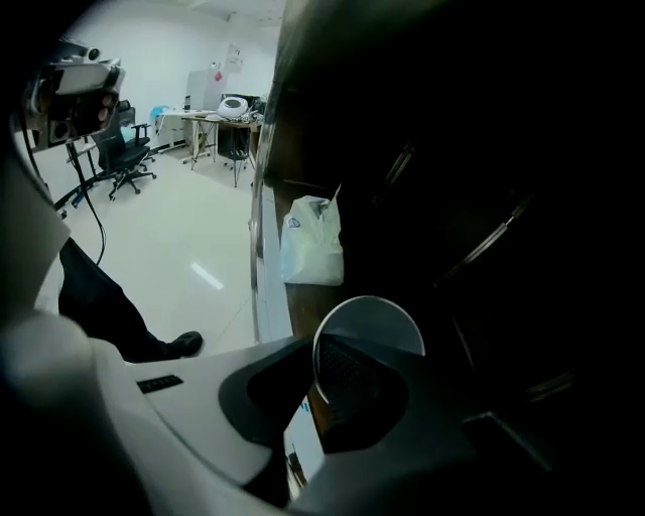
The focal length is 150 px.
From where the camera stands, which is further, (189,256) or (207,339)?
(189,256)

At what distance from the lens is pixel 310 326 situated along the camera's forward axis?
166 mm

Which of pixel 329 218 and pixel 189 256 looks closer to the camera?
pixel 329 218

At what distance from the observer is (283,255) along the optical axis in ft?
0.70

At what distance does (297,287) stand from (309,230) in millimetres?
79

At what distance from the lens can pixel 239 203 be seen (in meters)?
1.44

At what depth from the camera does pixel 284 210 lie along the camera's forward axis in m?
0.30

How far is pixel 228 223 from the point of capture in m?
1.24

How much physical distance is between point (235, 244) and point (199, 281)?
41.1 cm

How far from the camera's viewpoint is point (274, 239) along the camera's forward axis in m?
0.24

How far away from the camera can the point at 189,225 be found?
108.7cm

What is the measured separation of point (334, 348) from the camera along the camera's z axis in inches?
3.43

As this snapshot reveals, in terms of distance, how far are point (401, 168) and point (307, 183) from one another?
1.018ft

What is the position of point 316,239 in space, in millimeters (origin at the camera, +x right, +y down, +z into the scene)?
(-7, -20, 178)

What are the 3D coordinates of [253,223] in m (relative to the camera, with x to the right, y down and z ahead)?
(-0.242, -0.115, 0.494)

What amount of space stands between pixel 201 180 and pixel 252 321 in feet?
6.10

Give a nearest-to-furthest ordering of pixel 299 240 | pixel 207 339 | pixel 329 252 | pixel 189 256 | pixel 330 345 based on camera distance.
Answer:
pixel 330 345 → pixel 329 252 → pixel 299 240 → pixel 207 339 → pixel 189 256

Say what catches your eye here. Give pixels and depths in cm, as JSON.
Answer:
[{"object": "white paper cup", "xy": [388, 320], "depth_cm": 11.8}, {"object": "brown wood board", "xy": [297, 301], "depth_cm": 18.2}]
